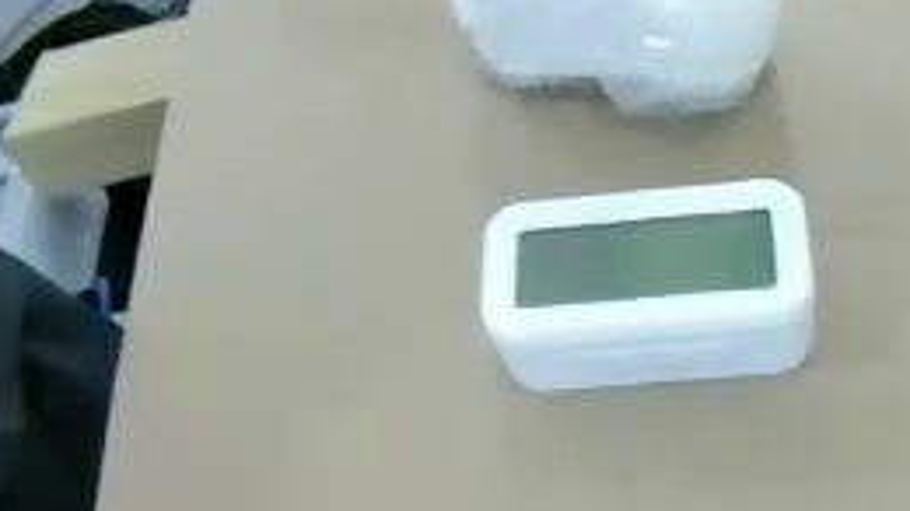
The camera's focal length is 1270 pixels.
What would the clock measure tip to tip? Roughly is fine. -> 133 mm
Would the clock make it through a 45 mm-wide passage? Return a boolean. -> False
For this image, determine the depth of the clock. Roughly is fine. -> 515 mm
